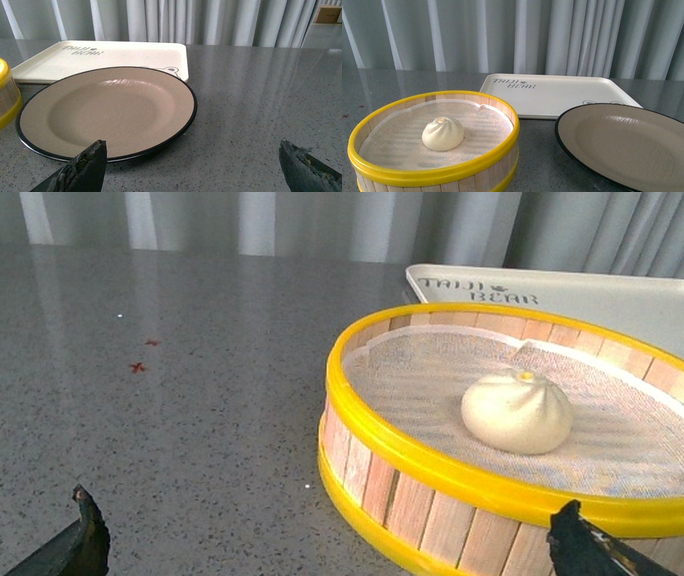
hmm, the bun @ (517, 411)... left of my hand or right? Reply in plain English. I'd say right.
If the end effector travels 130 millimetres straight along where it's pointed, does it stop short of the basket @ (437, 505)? No.
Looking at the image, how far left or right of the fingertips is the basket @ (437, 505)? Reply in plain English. Something like 61 millimetres right.
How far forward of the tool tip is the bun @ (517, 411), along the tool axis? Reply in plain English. Estimated 170 millimetres.
